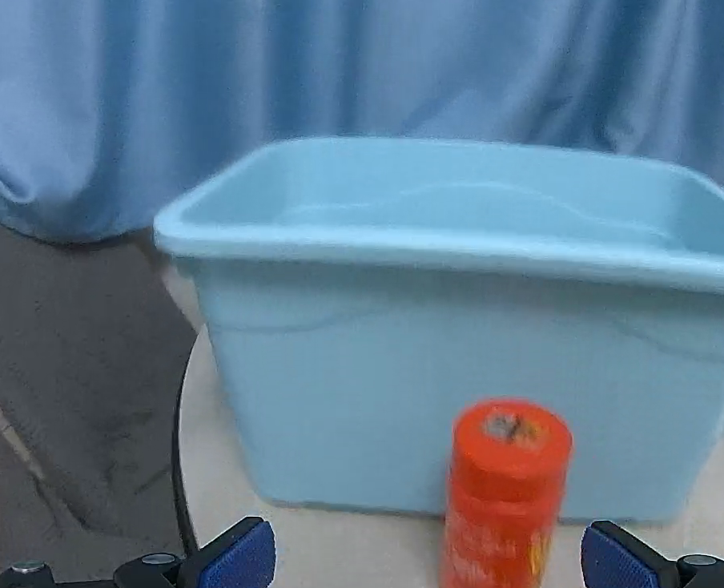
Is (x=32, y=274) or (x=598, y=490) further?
(x=32, y=274)

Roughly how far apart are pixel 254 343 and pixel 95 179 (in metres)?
0.663

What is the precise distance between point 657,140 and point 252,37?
593 millimetres

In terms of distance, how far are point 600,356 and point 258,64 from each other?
721 millimetres

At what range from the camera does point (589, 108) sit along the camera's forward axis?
30.88 inches

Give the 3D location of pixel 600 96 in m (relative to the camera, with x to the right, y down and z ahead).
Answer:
(0.325, -0.289, 0.773)

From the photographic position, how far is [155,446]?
0.811 meters

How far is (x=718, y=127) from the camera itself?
749 millimetres

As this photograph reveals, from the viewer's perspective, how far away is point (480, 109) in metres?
0.743

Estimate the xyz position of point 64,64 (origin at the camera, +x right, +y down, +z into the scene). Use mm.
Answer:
(-436, -346, 758)

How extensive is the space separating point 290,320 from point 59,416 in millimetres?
596

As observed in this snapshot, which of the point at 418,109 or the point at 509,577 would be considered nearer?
the point at 509,577

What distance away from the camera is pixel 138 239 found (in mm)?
974

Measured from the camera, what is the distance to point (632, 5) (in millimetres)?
712

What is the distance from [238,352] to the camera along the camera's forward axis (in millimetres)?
283

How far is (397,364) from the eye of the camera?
0.878 ft

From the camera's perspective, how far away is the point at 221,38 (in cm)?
81.4

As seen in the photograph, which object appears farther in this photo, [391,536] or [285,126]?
[285,126]

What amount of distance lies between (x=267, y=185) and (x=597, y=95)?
1.910 ft

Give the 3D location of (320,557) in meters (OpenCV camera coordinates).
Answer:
(-0.024, 0.139, 0.300)

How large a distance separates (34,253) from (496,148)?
0.661 meters

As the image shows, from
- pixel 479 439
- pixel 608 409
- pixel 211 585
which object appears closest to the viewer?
pixel 211 585

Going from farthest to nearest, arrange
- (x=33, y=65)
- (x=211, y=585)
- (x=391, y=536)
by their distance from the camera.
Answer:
(x=33, y=65), (x=391, y=536), (x=211, y=585)
